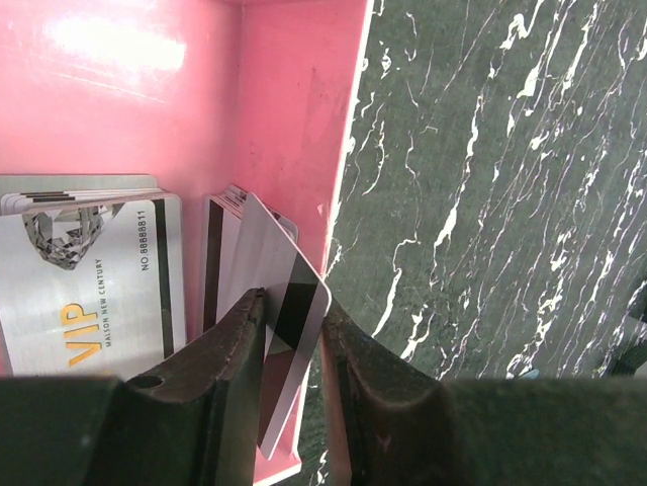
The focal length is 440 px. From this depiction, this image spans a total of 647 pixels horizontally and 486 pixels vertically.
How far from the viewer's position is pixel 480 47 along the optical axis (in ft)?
0.840

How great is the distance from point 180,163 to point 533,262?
13.24 inches

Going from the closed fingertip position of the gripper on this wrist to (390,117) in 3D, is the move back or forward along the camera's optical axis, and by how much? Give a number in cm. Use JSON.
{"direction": "forward", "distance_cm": 8.5}

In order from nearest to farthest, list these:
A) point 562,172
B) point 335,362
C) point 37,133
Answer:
point 335,362 < point 37,133 < point 562,172

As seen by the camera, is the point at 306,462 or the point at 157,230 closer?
the point at 157,230

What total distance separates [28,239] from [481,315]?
0.338m

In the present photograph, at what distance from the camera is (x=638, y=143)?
0.438m

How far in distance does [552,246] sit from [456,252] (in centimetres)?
14.5

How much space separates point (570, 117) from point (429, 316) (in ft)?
0.618

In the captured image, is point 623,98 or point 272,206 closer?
point 272,206

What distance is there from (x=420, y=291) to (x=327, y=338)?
0.719 ft

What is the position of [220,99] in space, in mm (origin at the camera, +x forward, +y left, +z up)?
(170, 41, 56)

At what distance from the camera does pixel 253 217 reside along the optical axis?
15.0 centimetres

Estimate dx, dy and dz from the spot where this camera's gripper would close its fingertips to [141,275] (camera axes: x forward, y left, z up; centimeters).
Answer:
(1.4, 5.8, 0.7)

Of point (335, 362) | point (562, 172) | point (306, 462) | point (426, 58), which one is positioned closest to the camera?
point (335, 362)

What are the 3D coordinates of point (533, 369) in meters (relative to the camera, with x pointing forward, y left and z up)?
(0.495, -0.232, -0.140)

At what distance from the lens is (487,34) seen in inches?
10.06

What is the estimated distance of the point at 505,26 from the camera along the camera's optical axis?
0.862ft

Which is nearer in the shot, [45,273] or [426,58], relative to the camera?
[45,273]

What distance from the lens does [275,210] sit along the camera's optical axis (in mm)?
163

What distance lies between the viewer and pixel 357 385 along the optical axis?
2.92 inches

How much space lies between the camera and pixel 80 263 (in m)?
0.147

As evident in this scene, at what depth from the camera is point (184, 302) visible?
7.17 inches

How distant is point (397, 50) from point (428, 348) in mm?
221

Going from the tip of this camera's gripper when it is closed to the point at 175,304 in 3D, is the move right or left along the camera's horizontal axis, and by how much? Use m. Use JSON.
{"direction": "left", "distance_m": 0.050}

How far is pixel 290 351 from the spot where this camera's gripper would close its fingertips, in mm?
20

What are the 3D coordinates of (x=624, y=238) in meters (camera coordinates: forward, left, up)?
(0.513, -0.341, 0.005)
